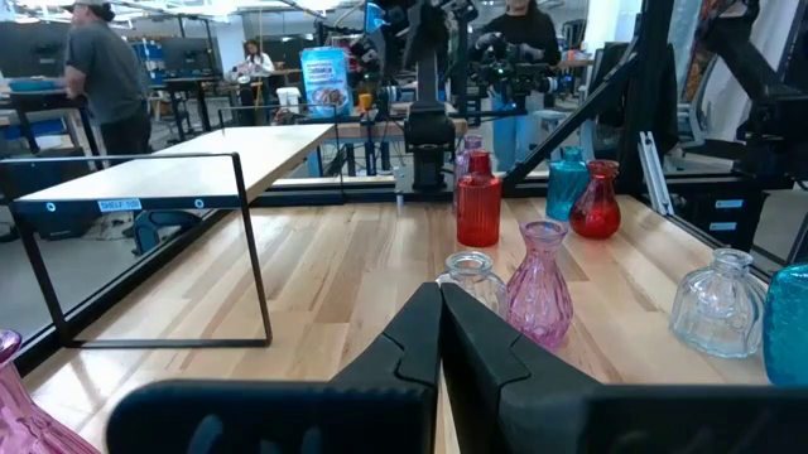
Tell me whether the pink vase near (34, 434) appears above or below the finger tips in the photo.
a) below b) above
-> a
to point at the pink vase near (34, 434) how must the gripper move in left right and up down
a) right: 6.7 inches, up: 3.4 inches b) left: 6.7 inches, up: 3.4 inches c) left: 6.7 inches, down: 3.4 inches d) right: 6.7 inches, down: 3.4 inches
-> c
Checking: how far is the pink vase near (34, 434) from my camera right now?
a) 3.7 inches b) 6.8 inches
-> b
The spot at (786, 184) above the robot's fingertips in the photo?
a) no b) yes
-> b
